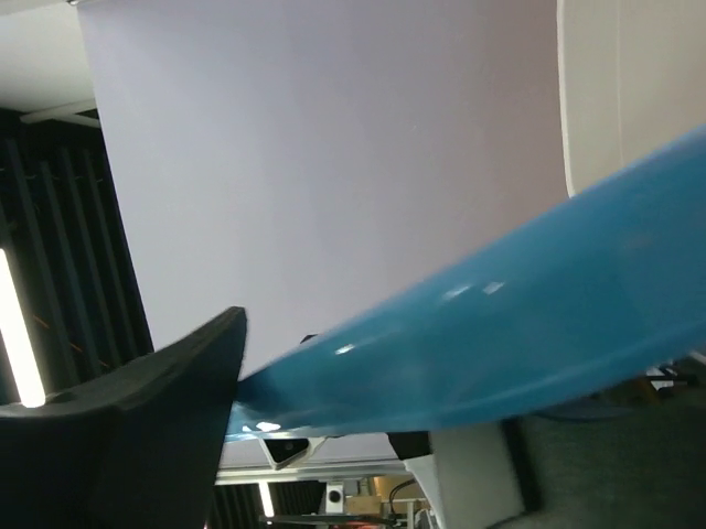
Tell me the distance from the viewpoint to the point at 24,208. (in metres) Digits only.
1.844
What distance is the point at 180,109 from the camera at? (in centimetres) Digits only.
82.9
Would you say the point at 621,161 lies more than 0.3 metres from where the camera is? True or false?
True
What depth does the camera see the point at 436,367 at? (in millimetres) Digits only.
85
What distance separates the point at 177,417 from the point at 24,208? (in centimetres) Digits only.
224.2
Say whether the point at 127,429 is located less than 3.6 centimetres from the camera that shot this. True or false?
False
